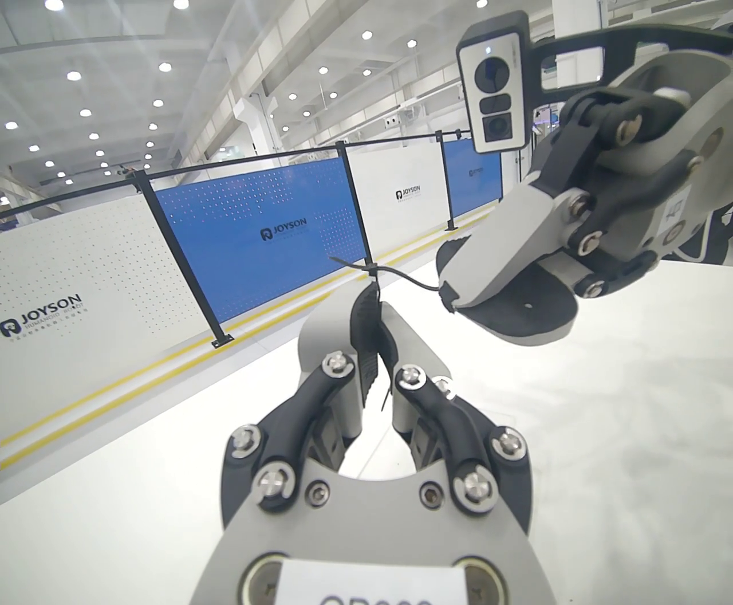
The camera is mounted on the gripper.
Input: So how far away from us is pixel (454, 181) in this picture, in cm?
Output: 336.4 cm
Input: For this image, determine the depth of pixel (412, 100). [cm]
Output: 490.2 cm
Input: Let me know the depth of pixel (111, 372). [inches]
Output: 64.7 in
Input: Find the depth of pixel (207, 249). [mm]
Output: 1856 mm
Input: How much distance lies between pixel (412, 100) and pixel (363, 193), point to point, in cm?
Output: 361.7 cm
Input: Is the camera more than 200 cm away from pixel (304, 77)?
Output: yes
